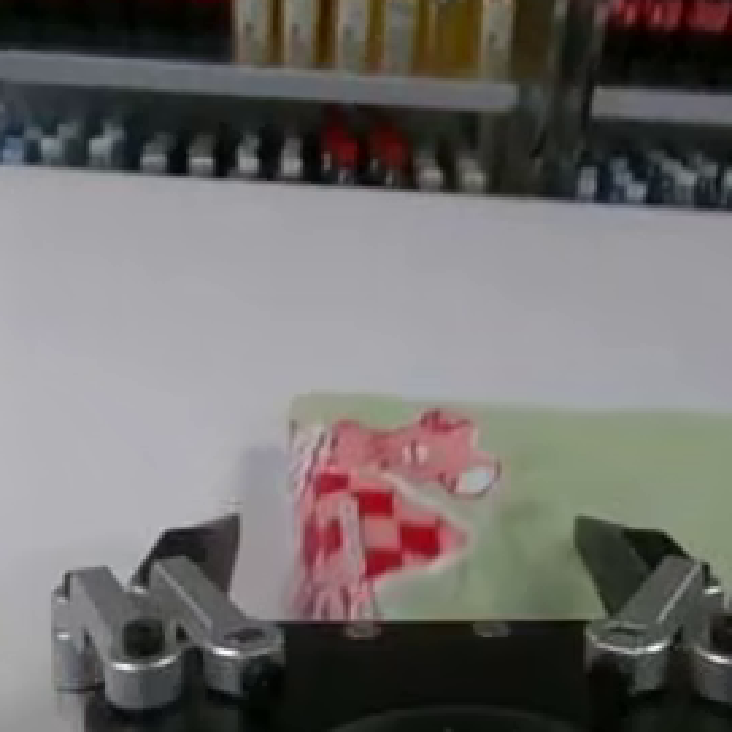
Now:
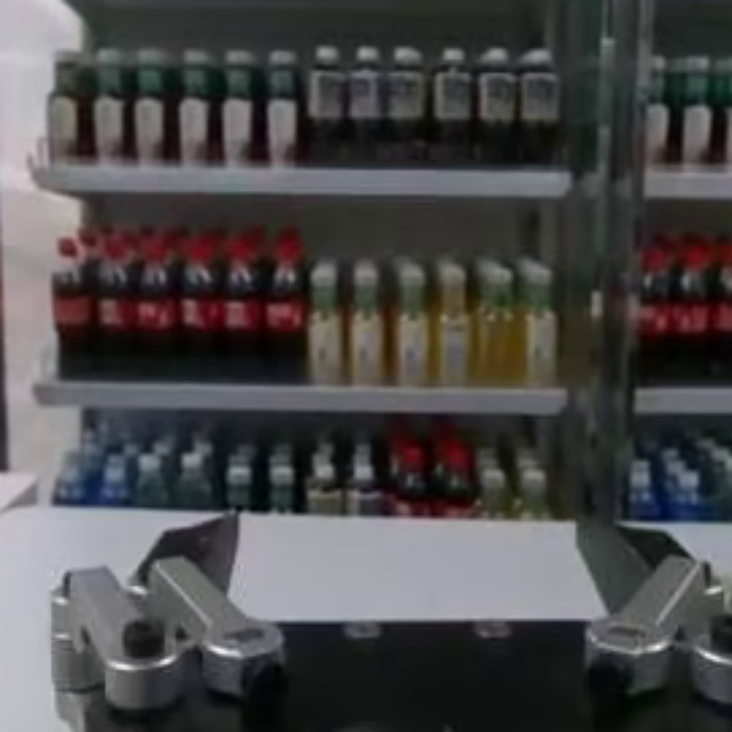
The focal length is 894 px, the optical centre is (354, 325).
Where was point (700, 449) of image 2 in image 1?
[651, 161]
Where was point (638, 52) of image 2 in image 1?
out of view
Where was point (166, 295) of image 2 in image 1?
out of view
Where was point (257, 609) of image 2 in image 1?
[154, 279]
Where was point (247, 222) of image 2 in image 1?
out of view
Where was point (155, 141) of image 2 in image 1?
out of view
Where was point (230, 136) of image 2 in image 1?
out of view
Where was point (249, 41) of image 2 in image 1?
out of view
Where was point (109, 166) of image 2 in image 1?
out of view
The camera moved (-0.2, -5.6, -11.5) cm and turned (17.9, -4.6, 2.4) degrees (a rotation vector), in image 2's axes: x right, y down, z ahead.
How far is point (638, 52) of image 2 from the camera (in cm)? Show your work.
In image 1: out of view, so can't triangulate
Depth ≈ 137.4 cm
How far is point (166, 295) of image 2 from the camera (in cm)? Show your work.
In image 1: out of view, so can't triangulate
Depth ≈ 150.8 cm
